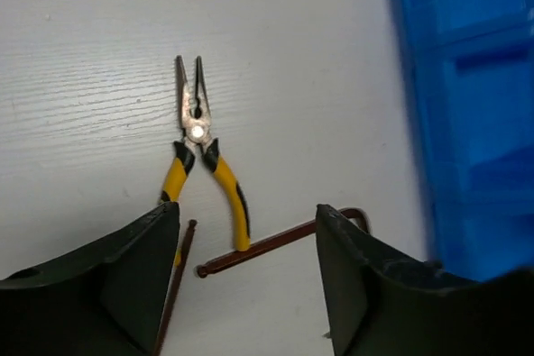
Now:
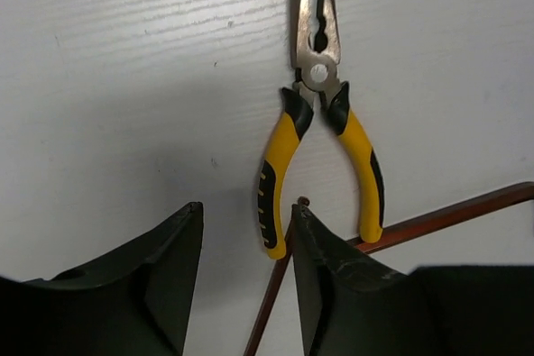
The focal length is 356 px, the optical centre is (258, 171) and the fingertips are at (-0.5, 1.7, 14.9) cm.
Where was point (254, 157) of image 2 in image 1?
[155, 190]
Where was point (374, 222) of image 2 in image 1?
[243, 235]
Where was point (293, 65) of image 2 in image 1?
[181, 127]
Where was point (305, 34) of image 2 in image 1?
[187, 108]
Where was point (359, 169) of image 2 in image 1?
[229, 197]
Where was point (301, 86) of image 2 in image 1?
[186, 140]
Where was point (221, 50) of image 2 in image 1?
[132, 116]
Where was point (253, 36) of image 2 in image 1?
[154, 108]
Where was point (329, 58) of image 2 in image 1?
[204, 122]
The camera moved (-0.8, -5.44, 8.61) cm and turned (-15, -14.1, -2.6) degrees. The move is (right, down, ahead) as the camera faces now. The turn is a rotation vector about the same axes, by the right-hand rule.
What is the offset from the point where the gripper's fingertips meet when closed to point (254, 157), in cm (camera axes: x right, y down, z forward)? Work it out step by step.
In image 1: (155, 190)
Lens distortion: small
Corrected for the turn = (155, 190) rotated by (15, 14.1, 2.6) degrees = (246, 94)
Disparity in y = 94 - 157 = -63 px
Pixels from centre = 94 - 171 = -77 px
Depth = (focal length · move down - pixels from centre · move ahead) / disparity = (356 · (-5.44) - (-77) · 8.61) / (-63) = (-1936.64 - (-662.97)) / (-63) = -1273.67 / (-63) = 20.2 cm
Right of the camera = (x - centre x) · depth / focal length = (254 - 258) · 20.2 / 356 = -0.2 cm
Down from the camera = (y - centre y) · depth / focal length = (157 - 171) · 20.2 / 356 = -0.8 cm
From the fingertips = (right, down, depth) - fingertips = (-0.2, -0.8, 20.2) - (-0.5, 1.7, 14.9) = (0.3, -2.5, 5.3) cm
Between the fingers? no
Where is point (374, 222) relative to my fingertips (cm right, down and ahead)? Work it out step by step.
In image 1: (243, 235)
Lens distortion: small
Corrected for the turn = (243, 235) rotated by (15, 14.1, 2.6) degrees = (331, 142)
Disparity in y = 142 - 222 = -80 px
Pixels from centre = 142 - 171 = -29 px
Depth = (focal length · move down - pixels from centre · move ahead) / disparity = (356 · (-5.44) - (-29) · 8.61) / (-80) = (-1936.64 - (-249.69)) / (-80) = -1686.95 / (-80) = 21.1 cm
Right of the camera = (x - centre x) · depth / focal length = (374 - 258) · 21.1 / 356 = 6.9 cm
Down from the camera = (y - centre y) · depth / focal length = (222 - 171) · 21.1 / 356 = 3.0 cm
From the fingertips = (right, down, depth) - fingertips = (6.9, 3.0, 21.1) - (-0.5, 1.7, 14.9) = (7.4, 1.3, 6.2) cm
Between the fingers? no
